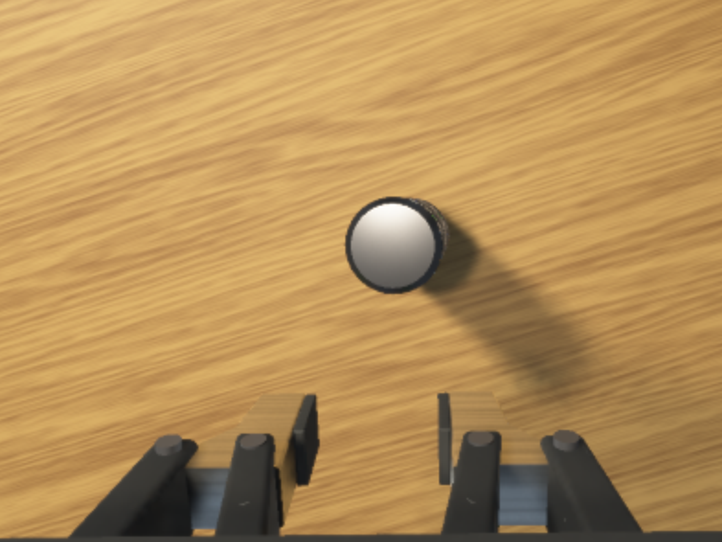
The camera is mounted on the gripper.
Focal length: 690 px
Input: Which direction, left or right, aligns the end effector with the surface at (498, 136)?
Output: right
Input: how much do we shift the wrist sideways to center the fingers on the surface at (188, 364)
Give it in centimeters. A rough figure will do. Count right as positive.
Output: -17
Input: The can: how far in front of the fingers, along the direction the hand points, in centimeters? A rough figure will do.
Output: 22
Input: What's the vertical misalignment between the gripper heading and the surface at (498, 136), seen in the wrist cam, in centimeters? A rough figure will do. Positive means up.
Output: +2
